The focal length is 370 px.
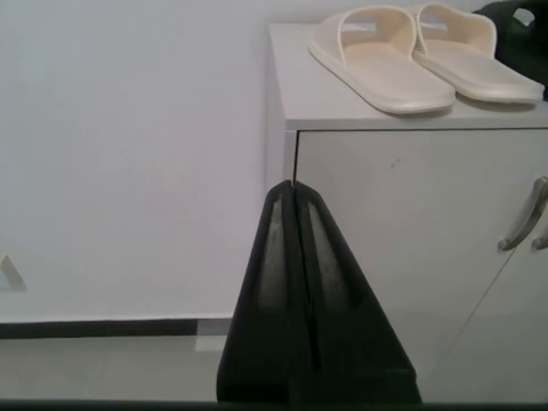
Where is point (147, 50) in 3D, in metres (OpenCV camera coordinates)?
(-0.136, -0.166, 0.394)

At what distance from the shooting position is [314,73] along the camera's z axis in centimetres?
26.8

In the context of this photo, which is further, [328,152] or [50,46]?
[50,46]

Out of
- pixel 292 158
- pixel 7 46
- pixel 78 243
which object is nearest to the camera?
pixel 292 158

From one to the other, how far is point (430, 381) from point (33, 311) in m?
0.652

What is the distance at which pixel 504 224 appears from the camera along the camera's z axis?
292 mm

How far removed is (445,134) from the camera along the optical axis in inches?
9.19

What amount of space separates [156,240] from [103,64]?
260 mm

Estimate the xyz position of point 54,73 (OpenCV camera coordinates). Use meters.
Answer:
(-0.242, -0.145, 0.398)

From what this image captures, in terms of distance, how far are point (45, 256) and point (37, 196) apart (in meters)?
0.117

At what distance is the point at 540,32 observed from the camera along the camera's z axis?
0.297 m

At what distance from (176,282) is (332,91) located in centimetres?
47.2

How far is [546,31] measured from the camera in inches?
11.54

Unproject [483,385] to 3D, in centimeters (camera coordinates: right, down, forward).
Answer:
(27.4, 23.6, 48.7)

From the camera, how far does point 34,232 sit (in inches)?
20.83

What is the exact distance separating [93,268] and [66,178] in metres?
0.175

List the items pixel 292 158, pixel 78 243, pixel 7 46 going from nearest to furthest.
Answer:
pixel 292 158 → pixel 7 46 → pixel 78 243

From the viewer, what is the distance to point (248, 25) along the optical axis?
0.390m

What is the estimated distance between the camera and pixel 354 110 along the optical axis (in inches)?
8.93

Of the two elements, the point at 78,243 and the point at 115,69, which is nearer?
the point at 115,69

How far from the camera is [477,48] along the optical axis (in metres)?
0.288

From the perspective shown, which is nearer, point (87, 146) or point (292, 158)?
point (292, 158)

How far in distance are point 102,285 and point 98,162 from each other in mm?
248
